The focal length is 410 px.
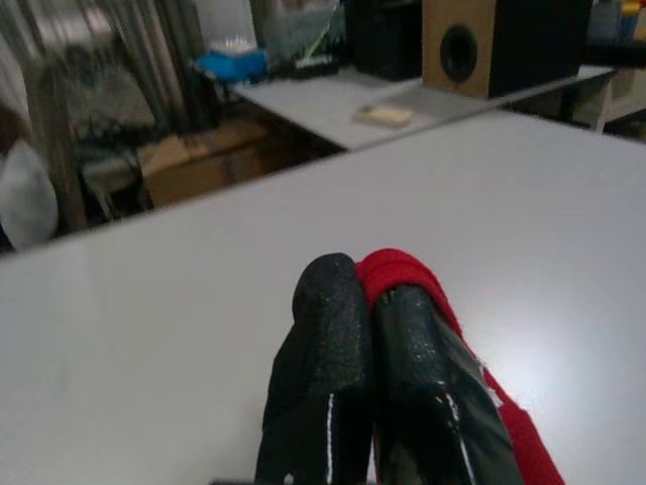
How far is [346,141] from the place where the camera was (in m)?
0.734

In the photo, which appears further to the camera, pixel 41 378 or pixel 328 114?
pixel 328 114

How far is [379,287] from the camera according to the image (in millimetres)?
77

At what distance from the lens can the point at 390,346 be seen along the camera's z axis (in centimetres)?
6.6

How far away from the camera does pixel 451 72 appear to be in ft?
2.887

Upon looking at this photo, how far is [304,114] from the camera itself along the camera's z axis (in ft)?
2.926

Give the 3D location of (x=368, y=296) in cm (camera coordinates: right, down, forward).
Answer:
(0.8, 1.0, 7.7)

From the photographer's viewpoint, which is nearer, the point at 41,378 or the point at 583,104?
the point at 41,378

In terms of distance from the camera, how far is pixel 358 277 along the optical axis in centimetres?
8.2

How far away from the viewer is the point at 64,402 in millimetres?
328

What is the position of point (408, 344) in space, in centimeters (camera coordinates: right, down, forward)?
(1.3, 1.5, 6.4)

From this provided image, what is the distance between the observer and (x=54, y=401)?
0.330 meters

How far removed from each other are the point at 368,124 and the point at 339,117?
3.29 inches

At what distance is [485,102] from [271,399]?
0.864 metres

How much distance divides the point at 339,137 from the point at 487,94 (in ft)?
1.042

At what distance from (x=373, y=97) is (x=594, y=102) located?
523 mm

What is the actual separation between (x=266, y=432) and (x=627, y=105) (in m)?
1.229

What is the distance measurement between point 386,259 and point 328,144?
705 millimetres

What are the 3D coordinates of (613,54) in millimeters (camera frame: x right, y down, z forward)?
(621, -412, 878)

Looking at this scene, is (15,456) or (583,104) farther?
(583,104)

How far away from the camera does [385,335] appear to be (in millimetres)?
68
